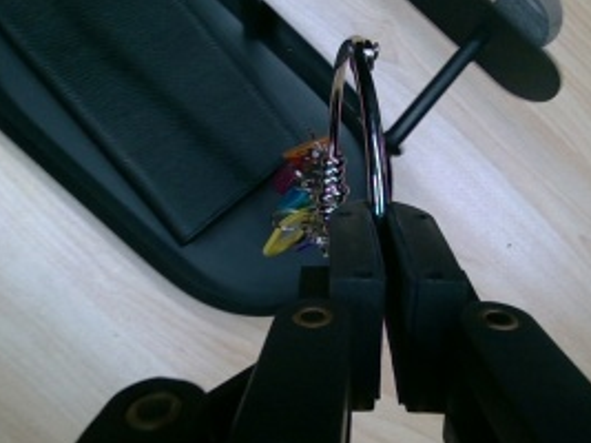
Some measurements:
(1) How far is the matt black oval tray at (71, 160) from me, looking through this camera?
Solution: 30.3 centimetres
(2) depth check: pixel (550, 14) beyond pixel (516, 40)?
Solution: yes
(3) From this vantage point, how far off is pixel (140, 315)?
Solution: 30.5 centimetres
